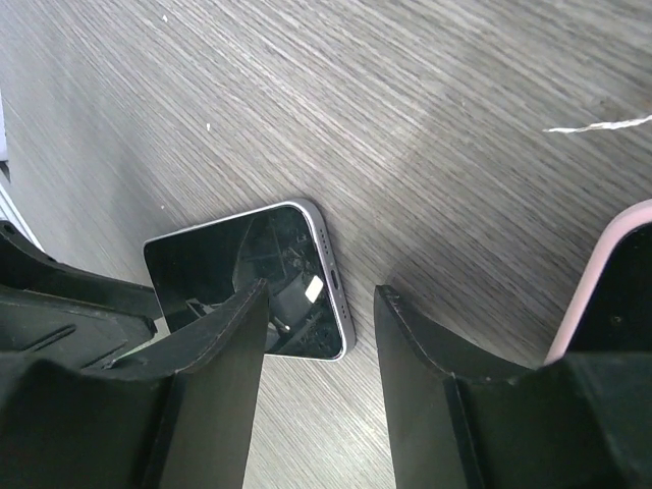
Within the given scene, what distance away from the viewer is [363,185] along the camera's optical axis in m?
0.143

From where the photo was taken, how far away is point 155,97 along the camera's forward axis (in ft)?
0.694

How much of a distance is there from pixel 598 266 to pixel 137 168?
0.798ft

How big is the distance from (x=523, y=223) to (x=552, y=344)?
0.112 ft

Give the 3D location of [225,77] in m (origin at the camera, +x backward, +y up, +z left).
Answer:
(-0.173, 0.073, 0.044)

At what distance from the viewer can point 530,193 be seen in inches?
4.30

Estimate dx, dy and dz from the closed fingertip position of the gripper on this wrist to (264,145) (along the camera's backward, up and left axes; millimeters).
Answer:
(-20, 60, 24)

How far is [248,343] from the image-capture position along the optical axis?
0.110m

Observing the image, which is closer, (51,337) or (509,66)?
(509,66)

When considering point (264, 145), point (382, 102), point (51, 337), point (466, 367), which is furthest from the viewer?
point (51, 337)

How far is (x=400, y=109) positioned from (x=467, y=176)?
3.0 centimetres

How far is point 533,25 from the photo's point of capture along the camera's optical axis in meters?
0.098

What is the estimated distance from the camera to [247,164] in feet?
0.591

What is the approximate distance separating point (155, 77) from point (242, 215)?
0.309 ft

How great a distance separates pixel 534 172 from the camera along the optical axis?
4.22 inches

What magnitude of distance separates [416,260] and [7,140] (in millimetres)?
454

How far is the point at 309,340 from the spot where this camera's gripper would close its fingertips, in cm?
3.6

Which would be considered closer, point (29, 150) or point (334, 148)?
point (334, 148)

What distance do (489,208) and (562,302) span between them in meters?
0.033

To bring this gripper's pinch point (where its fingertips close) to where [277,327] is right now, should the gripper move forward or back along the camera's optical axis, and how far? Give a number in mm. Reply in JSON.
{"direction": "forward", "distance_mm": 36}

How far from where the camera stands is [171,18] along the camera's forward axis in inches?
7.31

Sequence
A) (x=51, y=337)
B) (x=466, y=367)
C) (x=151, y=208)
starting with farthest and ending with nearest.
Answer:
(x=151, y=208) > (x=51, y=337) > (x=466, y=367)

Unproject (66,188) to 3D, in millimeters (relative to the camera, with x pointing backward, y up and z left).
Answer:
(-331, 46, 219)

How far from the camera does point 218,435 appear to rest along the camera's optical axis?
0.273 ft

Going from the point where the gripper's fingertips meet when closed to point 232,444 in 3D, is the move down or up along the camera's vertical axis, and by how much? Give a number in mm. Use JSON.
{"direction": "down", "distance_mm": 30}

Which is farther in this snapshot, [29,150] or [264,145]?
[29,150]

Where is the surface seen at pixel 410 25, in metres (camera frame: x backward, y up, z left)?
(-0.117, 0.065, -0.024)
